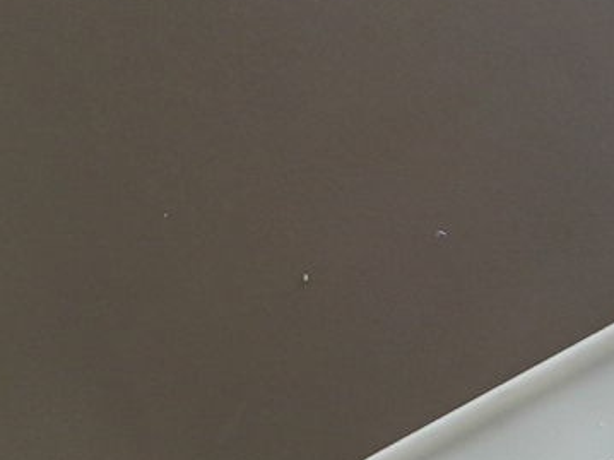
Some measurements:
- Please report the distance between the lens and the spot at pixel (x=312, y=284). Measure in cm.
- roughly 25.9 centimetres
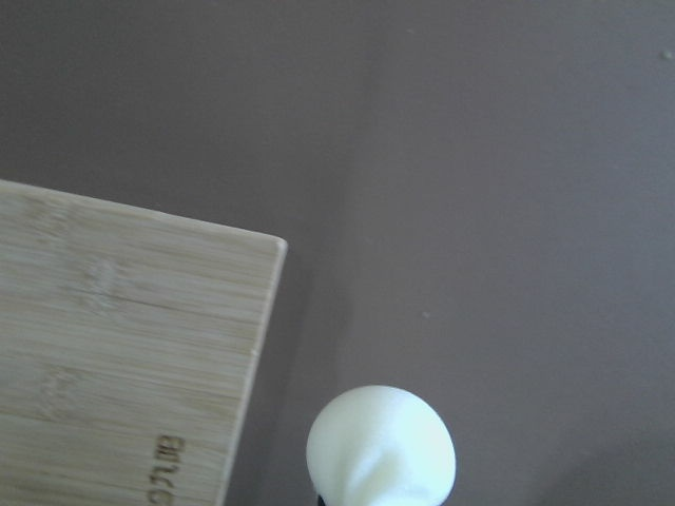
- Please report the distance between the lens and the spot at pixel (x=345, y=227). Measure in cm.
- roughly 22.7 centimetres
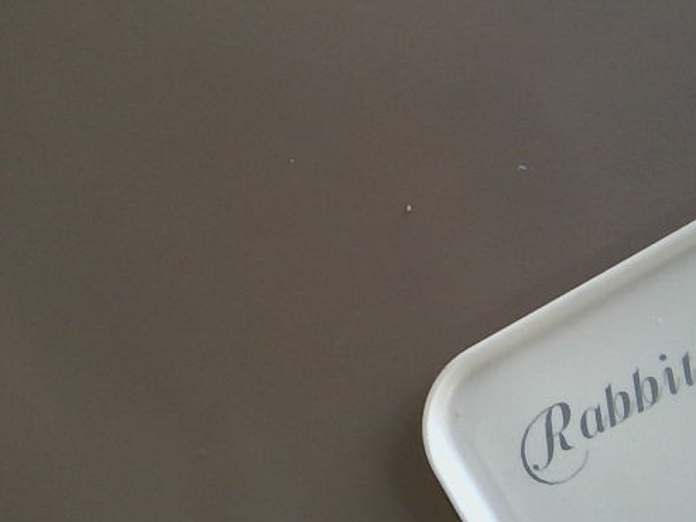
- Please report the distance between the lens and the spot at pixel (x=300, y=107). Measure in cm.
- roughly 27.3 centimetres
